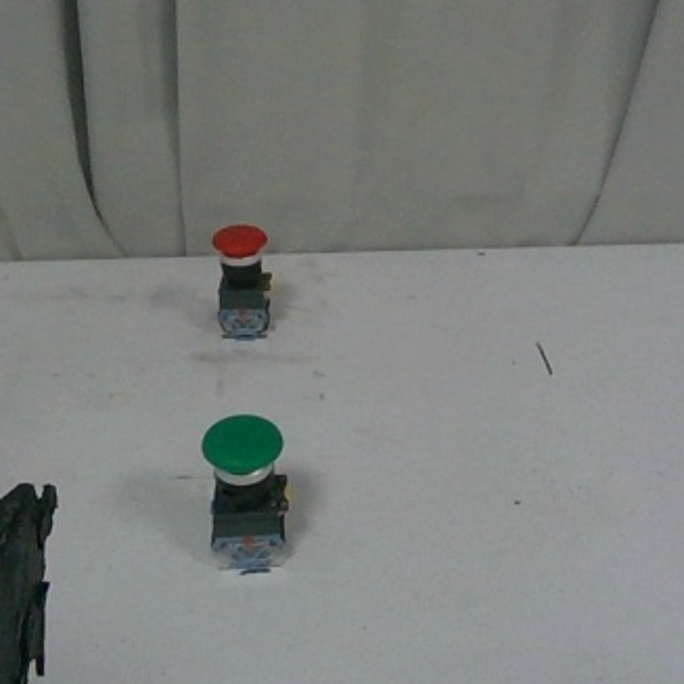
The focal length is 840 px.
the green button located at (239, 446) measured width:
1.5 inches
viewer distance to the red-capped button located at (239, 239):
22.6 inches
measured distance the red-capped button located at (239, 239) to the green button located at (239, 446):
8.5 inches
